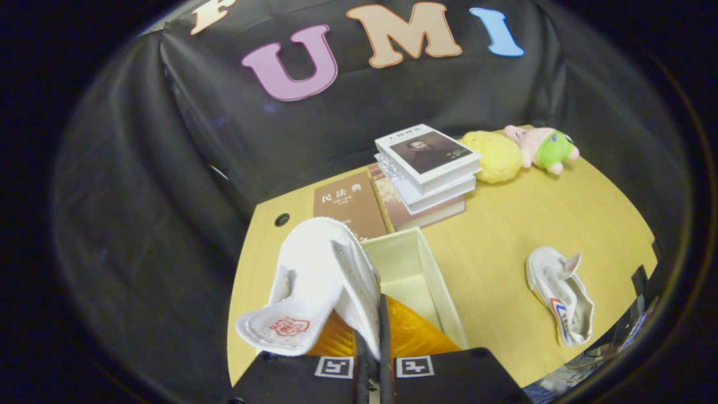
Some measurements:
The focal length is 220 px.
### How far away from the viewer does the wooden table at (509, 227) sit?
14.7 inches.

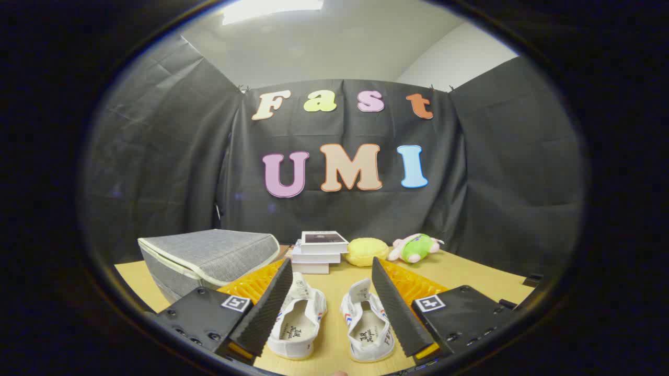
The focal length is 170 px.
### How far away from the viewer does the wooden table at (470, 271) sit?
14.7 inches.

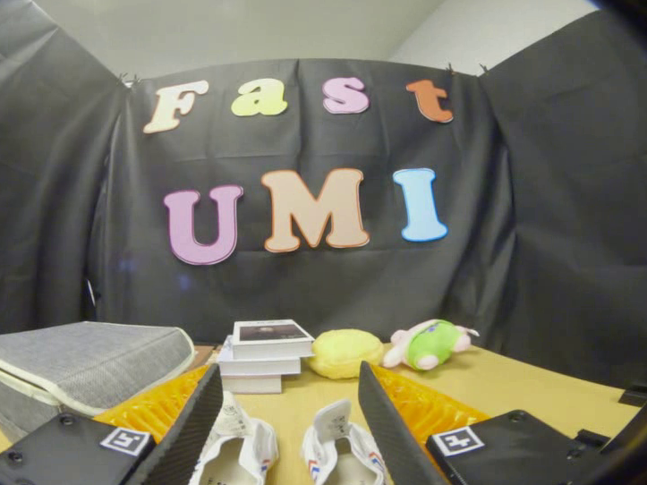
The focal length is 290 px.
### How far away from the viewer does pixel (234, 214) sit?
38.8 inches.

